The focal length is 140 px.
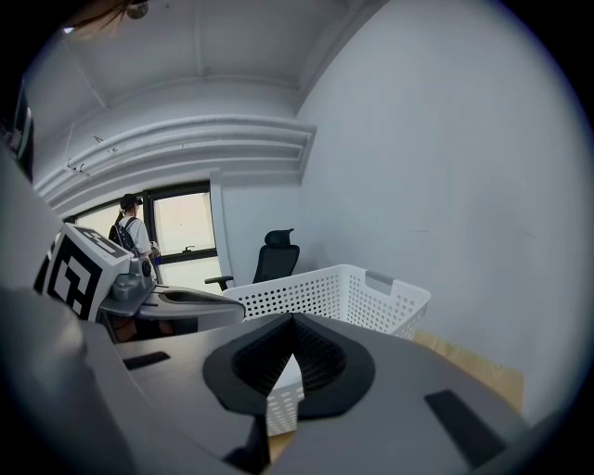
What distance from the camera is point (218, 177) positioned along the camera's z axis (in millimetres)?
1304

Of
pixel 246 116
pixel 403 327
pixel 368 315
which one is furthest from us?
pixel 246 116

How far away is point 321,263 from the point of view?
1420mm

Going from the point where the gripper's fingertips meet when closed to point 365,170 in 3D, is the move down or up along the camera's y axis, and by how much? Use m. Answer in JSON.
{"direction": "up", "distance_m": 0.509}

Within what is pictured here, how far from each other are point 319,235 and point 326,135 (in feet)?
3.036

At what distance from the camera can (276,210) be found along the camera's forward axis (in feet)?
5.119

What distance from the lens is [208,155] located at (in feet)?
4.006

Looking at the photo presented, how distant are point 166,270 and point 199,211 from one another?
84.8 cm

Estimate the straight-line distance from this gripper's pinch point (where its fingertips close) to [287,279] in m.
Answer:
0.249

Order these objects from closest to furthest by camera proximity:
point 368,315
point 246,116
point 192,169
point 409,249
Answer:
1. point 368,315
2. point 409,249
3. point 246,116
4. point 192,169

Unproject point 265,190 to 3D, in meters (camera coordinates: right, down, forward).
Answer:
(-0.338, -0.584, 1.502)

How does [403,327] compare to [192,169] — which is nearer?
[403,327]

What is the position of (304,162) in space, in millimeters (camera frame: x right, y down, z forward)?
(99, -901, 1457)

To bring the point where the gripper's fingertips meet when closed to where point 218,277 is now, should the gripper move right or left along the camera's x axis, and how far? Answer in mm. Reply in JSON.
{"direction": "left", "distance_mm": 654}

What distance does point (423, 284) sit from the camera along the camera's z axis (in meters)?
0.529

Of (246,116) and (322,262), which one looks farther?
(322,262)

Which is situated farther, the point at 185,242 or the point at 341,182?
the point at 185,242

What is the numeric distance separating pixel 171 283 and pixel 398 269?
90.17 inches

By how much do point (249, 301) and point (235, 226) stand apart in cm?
127.4

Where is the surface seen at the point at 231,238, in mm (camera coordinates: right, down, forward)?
(-691, -40, 1428)

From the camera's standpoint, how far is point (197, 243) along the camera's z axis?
1523 millimetres

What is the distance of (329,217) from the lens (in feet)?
3.947

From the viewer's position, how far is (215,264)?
62.78 inches

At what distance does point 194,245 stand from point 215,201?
645 mm

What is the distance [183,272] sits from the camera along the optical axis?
4.769 ft

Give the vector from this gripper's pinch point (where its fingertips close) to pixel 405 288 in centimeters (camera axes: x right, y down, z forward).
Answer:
(21.3, 3.4, 11.3)

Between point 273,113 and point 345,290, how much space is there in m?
2.008
